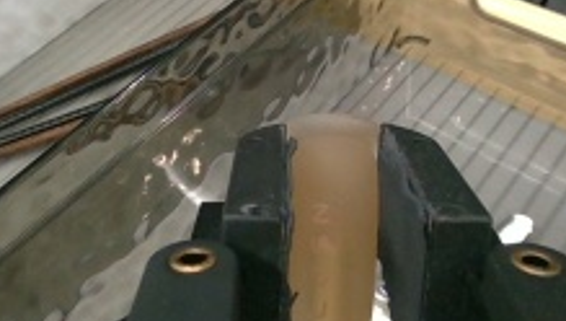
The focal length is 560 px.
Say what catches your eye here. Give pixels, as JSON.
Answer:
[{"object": "tan handle", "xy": [334, 247]}]

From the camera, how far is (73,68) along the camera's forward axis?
31.8 cm

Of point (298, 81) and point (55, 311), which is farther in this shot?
point (298, 81)

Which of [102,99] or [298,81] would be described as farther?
[102,99]

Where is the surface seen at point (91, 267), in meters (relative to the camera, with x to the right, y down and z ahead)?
(-0.075, 0.042, 0.221)

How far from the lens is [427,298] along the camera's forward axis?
0.235ft

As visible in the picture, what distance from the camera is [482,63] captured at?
27.4cm

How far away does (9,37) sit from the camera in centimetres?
31.8

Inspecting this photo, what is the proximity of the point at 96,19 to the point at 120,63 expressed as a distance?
0.050 metres

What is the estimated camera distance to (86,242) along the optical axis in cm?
21.1

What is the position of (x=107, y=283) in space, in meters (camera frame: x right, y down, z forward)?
(-0.072, 0.050, 0.233)

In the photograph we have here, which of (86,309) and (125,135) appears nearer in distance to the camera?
(125,135)

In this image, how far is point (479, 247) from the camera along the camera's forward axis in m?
0.070

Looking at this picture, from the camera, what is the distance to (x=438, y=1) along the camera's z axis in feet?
0.882

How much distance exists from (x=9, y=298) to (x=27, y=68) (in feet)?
0.582

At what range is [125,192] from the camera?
21.6 cm

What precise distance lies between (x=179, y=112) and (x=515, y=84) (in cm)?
15.8

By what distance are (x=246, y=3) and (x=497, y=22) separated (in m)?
0.118
